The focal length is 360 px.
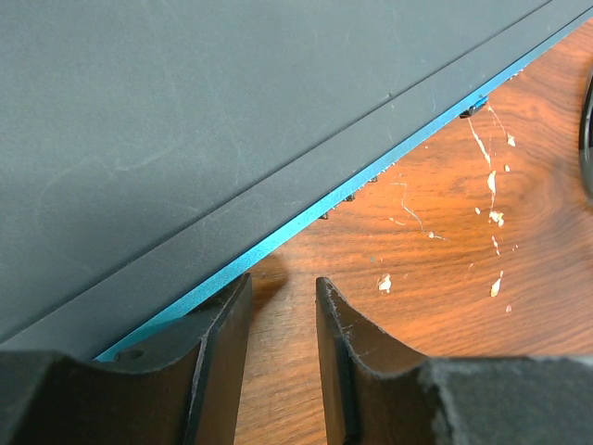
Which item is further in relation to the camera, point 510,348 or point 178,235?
point 510,348

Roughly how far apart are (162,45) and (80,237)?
5.2cm

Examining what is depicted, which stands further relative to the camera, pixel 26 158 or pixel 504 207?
pixel 504 207

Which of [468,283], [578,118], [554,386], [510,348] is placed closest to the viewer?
[554,386]

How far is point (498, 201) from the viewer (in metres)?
0.239

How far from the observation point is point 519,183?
0.250 m

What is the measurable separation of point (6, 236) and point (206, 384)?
2.11 inches

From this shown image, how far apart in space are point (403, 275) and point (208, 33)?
15.2cm

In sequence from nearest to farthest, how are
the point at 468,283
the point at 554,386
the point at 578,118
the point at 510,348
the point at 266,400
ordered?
the point at 554,386
the point at 266,400
the point at 468,283
the point at 510,348
the point at 578,118

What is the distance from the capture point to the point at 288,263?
6.34 inches

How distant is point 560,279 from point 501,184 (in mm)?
114

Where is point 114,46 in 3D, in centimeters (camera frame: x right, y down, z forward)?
(-4.5, -4.3, 8.6)

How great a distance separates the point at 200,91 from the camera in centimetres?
9.6

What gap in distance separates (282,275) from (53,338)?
0.092 meters

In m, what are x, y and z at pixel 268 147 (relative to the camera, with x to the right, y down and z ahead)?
(-0.010, -0.023, 0.107)

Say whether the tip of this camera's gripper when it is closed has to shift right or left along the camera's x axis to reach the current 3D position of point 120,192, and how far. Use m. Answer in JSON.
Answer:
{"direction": "left", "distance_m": 0.036}

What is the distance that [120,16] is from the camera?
3.39 inches

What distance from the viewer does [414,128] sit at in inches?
5.41

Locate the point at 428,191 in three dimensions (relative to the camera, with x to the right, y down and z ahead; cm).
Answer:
(7.1, -1.9, 20.4)

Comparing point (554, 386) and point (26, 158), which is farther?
point (26, 158)

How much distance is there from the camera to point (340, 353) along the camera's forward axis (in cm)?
7.5

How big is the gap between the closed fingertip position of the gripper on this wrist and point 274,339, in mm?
29

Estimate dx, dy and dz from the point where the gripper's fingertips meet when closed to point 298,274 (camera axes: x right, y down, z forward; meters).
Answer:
(0.006, -0.002, 0.016)

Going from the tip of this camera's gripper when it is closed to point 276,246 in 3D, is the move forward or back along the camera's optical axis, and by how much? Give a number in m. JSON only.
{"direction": "back", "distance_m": 0.038}

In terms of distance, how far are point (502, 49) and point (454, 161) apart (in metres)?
0.066

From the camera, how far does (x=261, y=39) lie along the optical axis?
0.343 ft

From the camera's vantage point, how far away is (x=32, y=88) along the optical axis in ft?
0.257
